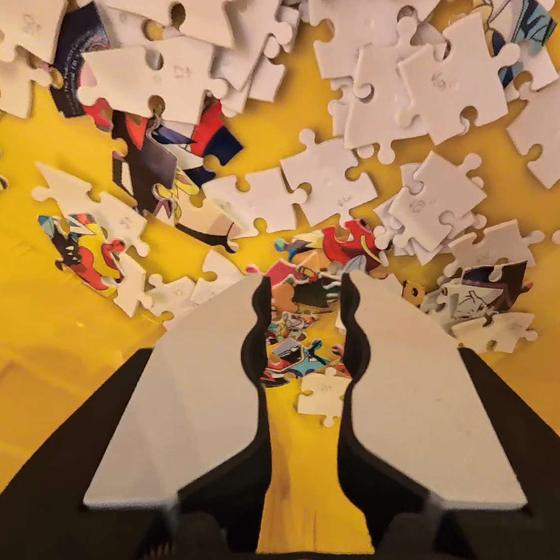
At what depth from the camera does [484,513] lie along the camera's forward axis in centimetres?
5.6

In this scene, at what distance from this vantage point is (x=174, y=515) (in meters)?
0.060

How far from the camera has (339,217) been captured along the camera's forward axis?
154 mm

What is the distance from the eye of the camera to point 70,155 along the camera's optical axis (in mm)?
156

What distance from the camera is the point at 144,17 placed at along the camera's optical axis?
0.433 ft

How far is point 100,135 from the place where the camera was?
15.1 cm

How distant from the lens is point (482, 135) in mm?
138

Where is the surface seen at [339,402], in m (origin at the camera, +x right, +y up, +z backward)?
(0.032, -0.065, -0.202)

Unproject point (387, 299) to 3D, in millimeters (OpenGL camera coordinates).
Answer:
(30, -6, -108)

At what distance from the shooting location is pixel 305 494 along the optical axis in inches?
7.16

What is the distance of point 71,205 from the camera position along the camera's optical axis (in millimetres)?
161
